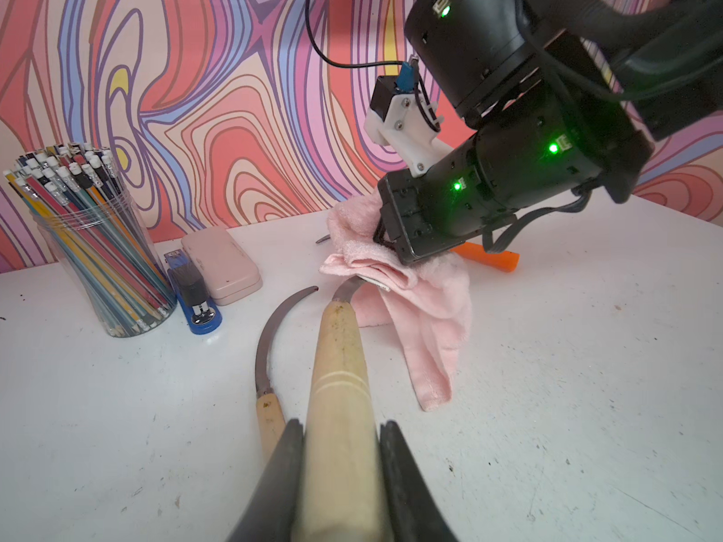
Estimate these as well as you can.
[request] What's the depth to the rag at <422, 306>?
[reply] It's 0.275 m away.
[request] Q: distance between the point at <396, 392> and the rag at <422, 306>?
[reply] Just about 0.084 m.
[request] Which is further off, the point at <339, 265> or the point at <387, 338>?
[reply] The point at <387, 338> is further.
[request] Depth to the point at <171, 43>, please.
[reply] The depth is 0.415 m.
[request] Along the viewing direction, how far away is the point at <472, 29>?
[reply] Somewhere near 0.168 m.
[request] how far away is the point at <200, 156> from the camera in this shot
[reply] Maybe 0.496 m.
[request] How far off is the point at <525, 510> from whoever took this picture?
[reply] Estimated at 0.227 m.
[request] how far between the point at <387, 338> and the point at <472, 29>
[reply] 0.264 m or so.
